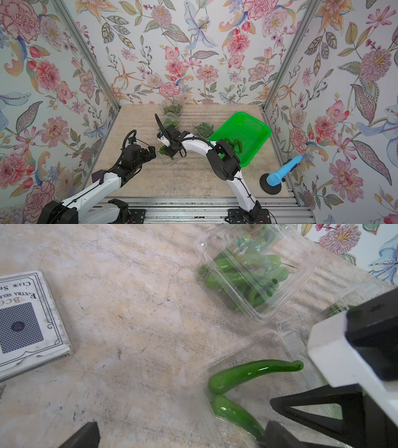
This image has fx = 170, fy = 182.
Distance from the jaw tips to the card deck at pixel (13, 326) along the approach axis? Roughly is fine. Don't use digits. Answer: Eight centimetres
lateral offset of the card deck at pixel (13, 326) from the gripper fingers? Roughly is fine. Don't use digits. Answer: Left: fifteen centimetres
